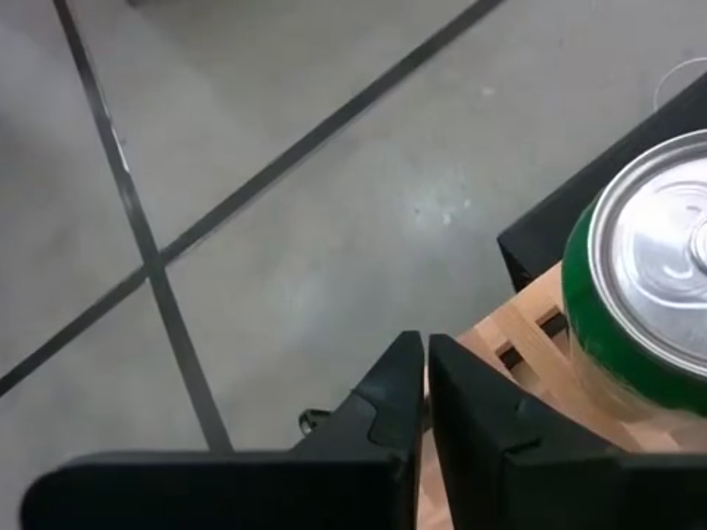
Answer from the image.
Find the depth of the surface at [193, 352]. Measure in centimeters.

approximately 154.4 cm

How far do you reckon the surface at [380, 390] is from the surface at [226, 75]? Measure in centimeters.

approximately 205.1 cm

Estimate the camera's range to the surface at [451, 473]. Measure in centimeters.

approximately 8.1 cm

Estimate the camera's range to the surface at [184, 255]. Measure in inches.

approximately 66.6 in

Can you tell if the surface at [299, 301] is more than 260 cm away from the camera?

no

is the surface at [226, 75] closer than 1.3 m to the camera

no

